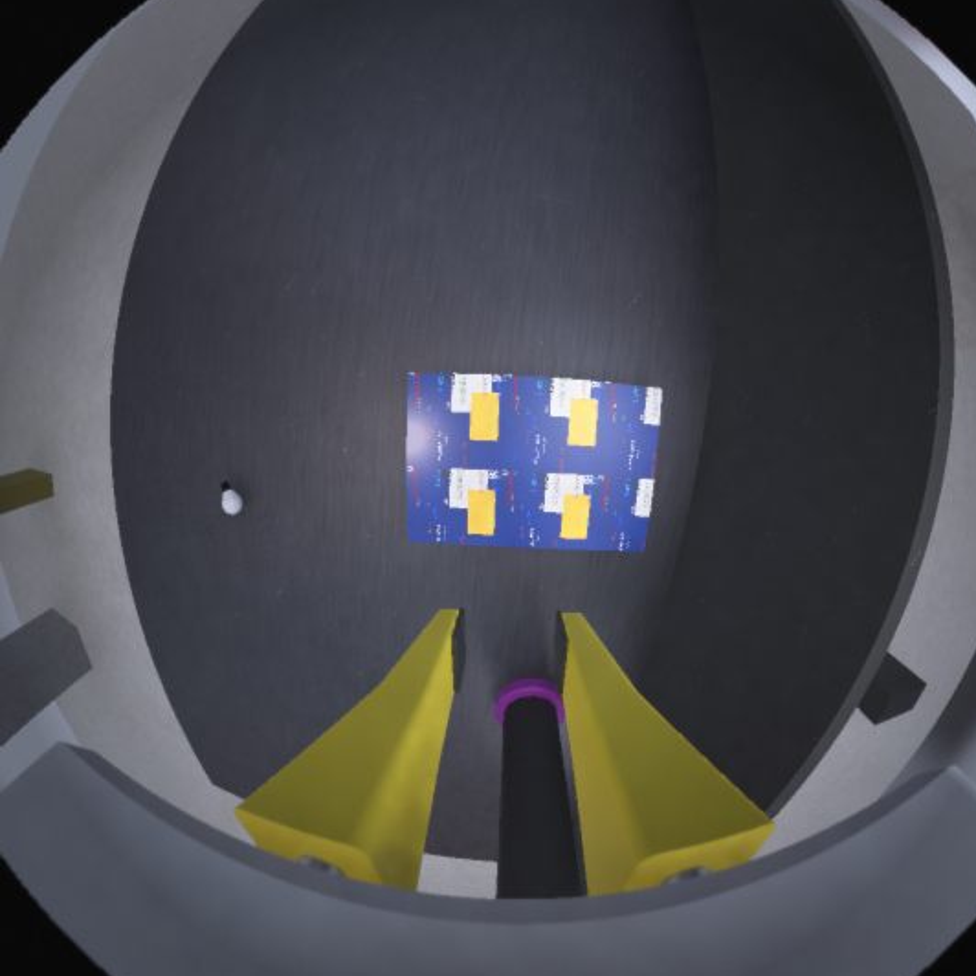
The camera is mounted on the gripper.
How do I reposition the tool tip sideways and up or down so it's aimed at the book? Give it in cm. Answer in JSON. Positive means left and down. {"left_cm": -1.6, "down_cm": -3.2}
Does the TCP fall short of the bulb after 12 cm along its heading? Answer in JSON. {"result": true}
Tell me the sideways distance I'd have to cover to line up with the bulb. Give it in cm. Answer in JSON. Use signs: + is left. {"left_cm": 32.5}
